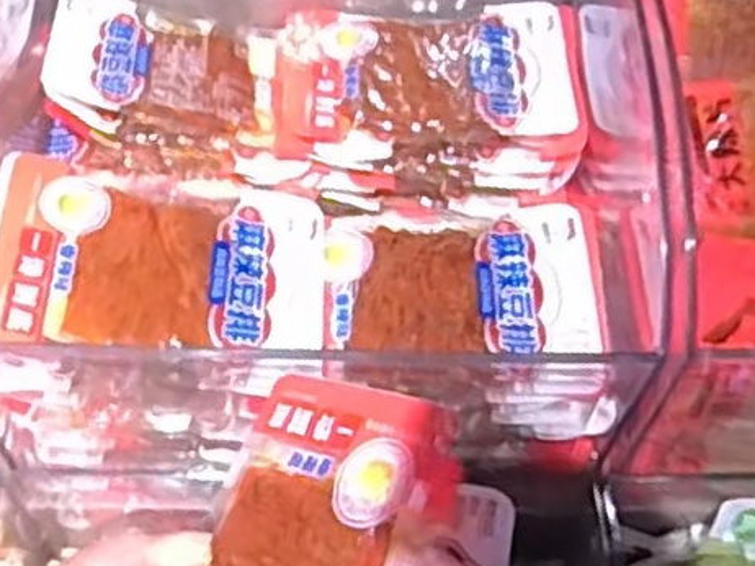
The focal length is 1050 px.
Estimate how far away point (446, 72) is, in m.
0.564
